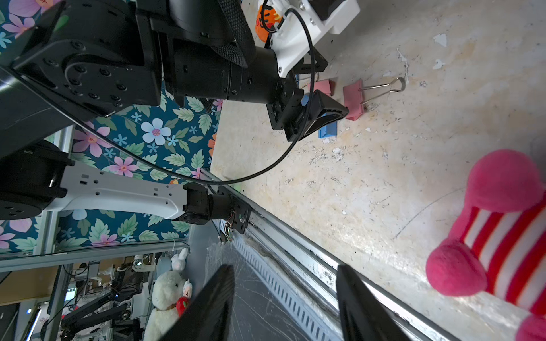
> Robot self-check: advance 1.6 cm in gripper direction; still short of the pink plush toy at (490, 256)? Reply YES or NO.
YES
> can u tell if the pink plush toy at (490, 256) is left or right of gripper
Answer in a sentence.
Measured against the claw, the pink plush toy at (490, 256) lies right.
